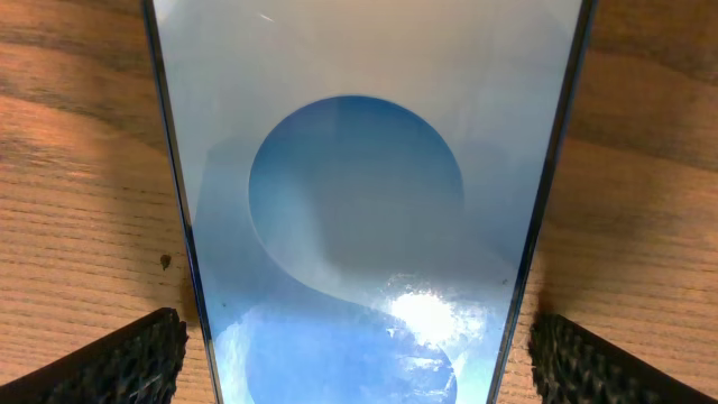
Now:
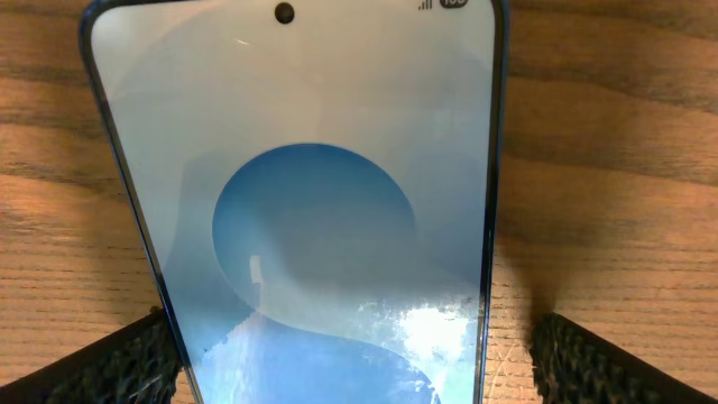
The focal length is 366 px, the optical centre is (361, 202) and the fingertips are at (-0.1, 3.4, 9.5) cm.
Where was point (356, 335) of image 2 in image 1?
[381, 307]
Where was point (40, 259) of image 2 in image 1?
[54, 194]
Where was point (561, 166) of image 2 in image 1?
[606, 148]
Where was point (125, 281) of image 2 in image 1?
[138, 225]
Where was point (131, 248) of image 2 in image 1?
[148, 191]
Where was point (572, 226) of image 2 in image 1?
[608, 213]
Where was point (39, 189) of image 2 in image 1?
[59, 119]
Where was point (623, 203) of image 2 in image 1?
[665, 195]
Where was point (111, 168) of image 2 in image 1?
[135, 105]
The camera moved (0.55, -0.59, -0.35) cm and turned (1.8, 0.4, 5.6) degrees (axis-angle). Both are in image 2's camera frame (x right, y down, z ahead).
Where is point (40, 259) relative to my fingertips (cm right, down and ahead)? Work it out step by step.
In image 1: (54, 194)
Lens distortion: small
Corrected for the turn = (54, 194) rotated by (-1.8, -0.4, -5.6) degrees = (51, 236)
Shift in y = 236 − 259 = -23 px
Pixels from centre = 236 − 202 = 34 px
Depth = (focal length × move down − pixels from centre × move ahead) / shift = (366 × (-0.59) − 34 × (-0.35)) / (-23) = (-215.94 − (-11.9)) / (-23) = -204.04 / (-23) = 8.9 cm
Right of the camera = (x − centre x) × depth / focal length = (40 − 361) × 8.9 / 366 = -7.8 cm
Down from the camera = (y − centre y) × depth / focal length = (259 − 202) × 8.9 / 366 = 1.4 cm
Offset = (right, down, depth) − fingertips = (-7.8, 1.4, 8.9) − (-0.1, 3.4, 9.5) = (-7.7, -2.0, -0.6) cm
If I closed now, would that point be between the fingertips? no
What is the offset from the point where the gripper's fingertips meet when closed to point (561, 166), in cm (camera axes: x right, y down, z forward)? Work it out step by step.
In image 1: (606, 148)
Lens distortion: small
Corrected for the turn = (606, 148) rotated by (-1.8, -0.4, -5.6) degrees = (595, 137)
Shift in x = 595 − 561 = 34 px
Pixels from centre = 595 − 361 = 234 px
Depth = (focal length × move right − pixels from centre × move ahead) / shift = (366 × 0.55 − 234 × (-0.35)) / 34 = (201.3 − (-81.9)) / 34 = 283.2 / 34 = 8.3 cm
Right of the camera = (x − centre x) × depth / focal length = (561 − 361) × 8.3 / 366 = 4.5 cm
Down from the camera = (y − centre y) × depth / focal length = (166 − 202) × 8.3 / 366 = -0.8 cm
Offset = (right, down, depth) − fingertips = (4.5, -0.8, 8.3) − (-0.1, 3.4, 9.5) = (4.6, -4.2, -1.2) cm
If I closed now, would that point be between the fingertips? no
